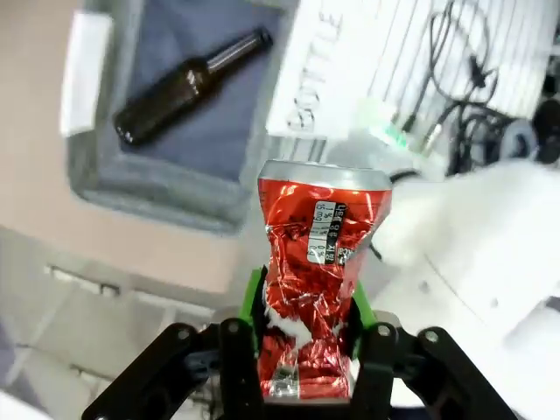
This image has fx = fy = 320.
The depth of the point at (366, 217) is 4 in.
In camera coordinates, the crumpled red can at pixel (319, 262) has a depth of 4 in.
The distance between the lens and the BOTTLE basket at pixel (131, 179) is 14 in.
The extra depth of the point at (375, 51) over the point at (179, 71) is 6 in.
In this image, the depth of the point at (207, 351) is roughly 4 in.
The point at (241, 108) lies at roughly 14 in from the camera.
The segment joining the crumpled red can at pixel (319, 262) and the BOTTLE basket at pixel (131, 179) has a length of 13 in.
